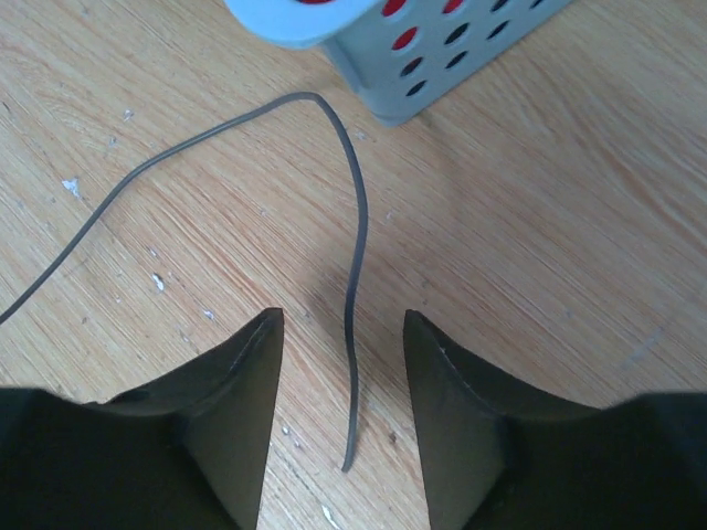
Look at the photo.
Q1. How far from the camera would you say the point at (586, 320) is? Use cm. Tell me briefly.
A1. The point at (586, 320) sits 14.4 cm from the camera.

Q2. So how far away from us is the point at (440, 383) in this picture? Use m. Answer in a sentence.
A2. In camera coordinates, the point at (440, 383) has a depth of 0.087 m.

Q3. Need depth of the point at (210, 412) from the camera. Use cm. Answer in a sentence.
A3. In camera coordinates, the point at (210, 412) has a depth of 7.5 cm.

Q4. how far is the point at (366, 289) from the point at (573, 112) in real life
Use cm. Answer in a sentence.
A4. The actual distance between the point at (573, 112) and the point at (366, 289) is close to 9.6 cm.

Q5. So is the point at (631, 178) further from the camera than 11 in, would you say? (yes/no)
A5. No

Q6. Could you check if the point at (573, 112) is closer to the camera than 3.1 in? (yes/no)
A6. No

